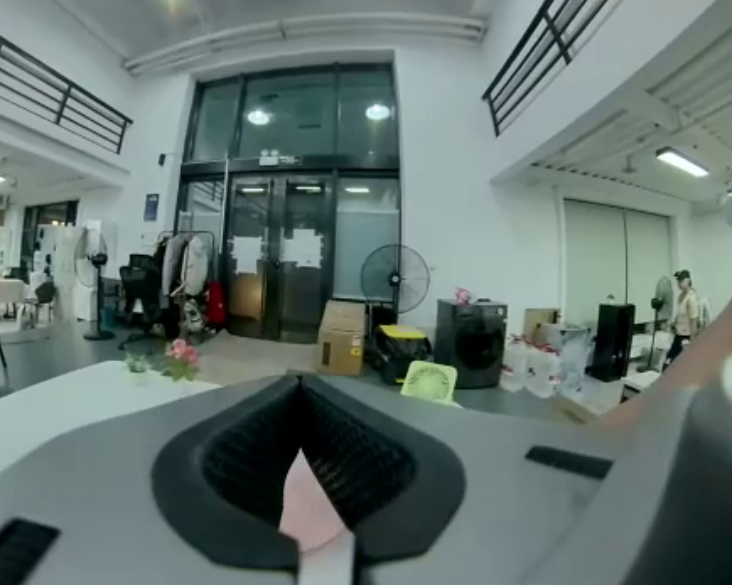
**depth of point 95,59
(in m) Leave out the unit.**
1.75

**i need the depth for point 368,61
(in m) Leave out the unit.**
3.61

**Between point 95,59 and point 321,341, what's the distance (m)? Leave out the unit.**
6.46

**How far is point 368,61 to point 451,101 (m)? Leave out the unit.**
1.71

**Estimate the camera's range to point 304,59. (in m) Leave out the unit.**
3.38

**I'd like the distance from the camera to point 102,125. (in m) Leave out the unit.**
2.47

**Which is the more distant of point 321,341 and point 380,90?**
point 380,90

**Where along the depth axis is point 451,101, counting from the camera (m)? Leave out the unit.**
3.51

